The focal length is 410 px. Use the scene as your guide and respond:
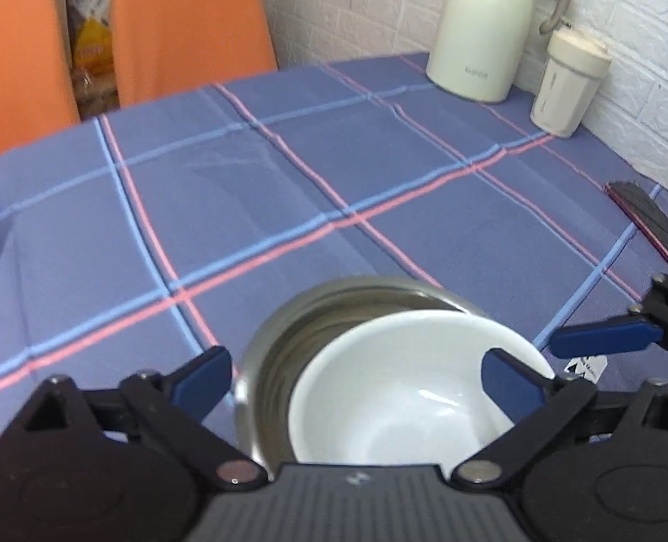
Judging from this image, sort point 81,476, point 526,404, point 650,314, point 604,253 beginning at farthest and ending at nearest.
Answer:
point 604,253
point 650,314
point 526,404
point 81,476

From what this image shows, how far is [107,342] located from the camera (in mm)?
217

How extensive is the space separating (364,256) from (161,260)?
0.141m

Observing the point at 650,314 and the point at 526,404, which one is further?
the point at 650,314

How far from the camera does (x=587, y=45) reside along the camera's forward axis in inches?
14.76

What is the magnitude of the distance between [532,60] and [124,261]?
610 mm

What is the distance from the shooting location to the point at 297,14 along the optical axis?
921 millimetres

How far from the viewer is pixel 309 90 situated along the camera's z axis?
1.500 feet

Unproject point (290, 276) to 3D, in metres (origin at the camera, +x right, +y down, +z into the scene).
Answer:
(-0.029, 0.003, 0.269)

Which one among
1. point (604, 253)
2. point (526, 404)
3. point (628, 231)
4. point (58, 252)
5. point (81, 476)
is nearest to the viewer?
point (81, 476)

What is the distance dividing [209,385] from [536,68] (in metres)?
0.636

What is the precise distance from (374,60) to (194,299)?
1.565 ft

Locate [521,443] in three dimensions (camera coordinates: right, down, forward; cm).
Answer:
(3.4, 3.2, 6.5)

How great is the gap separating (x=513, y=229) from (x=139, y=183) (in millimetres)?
320

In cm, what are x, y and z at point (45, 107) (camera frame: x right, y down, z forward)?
(-54.6, -29.4, 58.2)

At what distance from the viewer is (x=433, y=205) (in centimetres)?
33.7

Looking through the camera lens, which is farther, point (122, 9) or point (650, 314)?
point (122, 9)

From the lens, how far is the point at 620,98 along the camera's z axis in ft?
1.419

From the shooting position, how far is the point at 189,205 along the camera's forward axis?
302 millimetres

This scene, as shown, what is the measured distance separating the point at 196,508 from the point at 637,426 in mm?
83

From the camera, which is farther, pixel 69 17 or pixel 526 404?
pixel 69 17

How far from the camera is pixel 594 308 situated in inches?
10.90

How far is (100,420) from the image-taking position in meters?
0.084
